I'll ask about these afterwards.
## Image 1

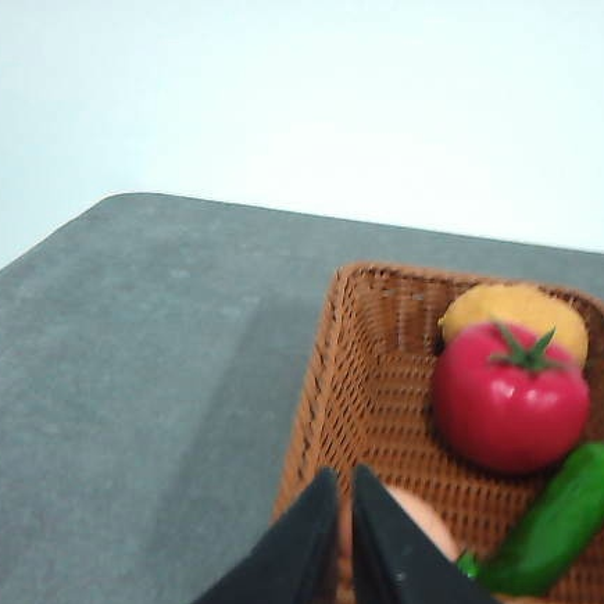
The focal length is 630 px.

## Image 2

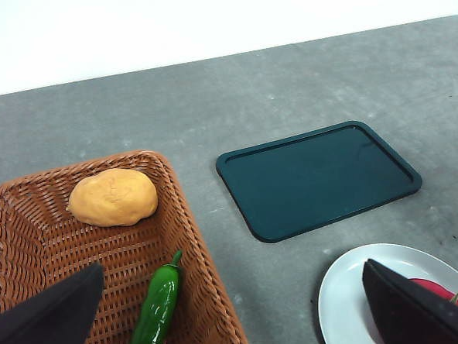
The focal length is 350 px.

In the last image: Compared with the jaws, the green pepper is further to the left in the image.
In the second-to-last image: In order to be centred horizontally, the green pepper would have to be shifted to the left.
